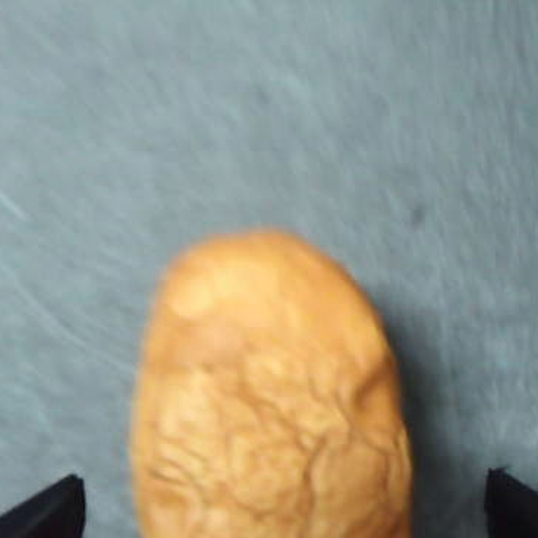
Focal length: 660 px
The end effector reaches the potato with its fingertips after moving 0.3 cm left, 1.0 cm up and 0.8 cm back.
